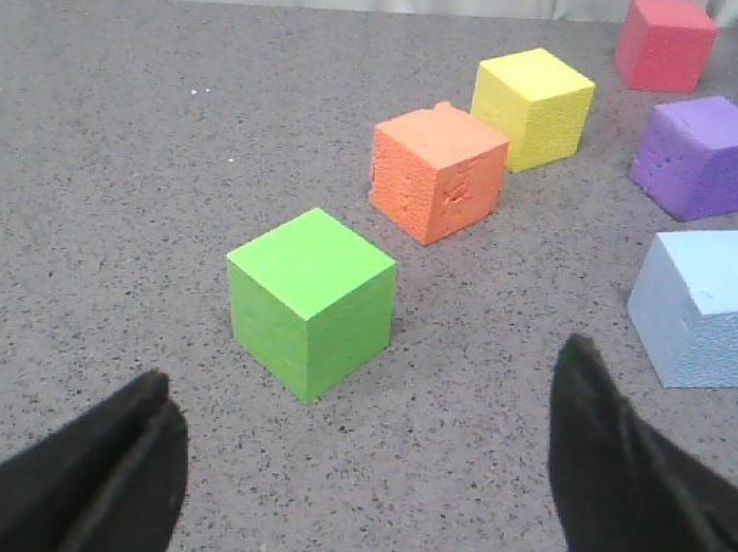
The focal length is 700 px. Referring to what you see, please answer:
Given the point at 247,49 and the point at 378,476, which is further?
the point at 247,49

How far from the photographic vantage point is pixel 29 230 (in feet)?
1.461

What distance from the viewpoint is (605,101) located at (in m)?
0.604

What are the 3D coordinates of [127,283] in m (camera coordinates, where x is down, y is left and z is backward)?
(0.004, 0.141, -0.415)

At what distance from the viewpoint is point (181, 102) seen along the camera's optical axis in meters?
0.569

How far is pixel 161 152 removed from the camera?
1.692 ft

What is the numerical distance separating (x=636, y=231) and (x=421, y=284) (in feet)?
0.529

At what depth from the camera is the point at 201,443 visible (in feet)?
1.111

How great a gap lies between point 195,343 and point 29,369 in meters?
0.082

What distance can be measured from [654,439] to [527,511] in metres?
0.249

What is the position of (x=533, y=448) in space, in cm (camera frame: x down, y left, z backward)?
(8.4, -8.0, -34.4)

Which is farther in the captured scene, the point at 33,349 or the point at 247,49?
the point at 247,49

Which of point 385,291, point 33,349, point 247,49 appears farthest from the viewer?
point 247,49

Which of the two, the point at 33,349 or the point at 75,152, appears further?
the point at 75,152

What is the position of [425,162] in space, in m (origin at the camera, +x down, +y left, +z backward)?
(-0.067, -0.034, -0.416)

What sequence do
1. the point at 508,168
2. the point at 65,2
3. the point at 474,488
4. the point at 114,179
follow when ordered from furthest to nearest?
the point at 65,2 > the point at 508,168 > the point at 114,179 > the point at 474,488

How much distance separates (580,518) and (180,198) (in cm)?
41.5

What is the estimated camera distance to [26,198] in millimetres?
469

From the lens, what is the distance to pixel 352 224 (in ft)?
1.525

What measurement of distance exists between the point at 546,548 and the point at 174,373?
20.0cm

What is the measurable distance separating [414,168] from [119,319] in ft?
0.625

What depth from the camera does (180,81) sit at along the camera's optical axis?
595mm

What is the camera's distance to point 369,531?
0.310 metres
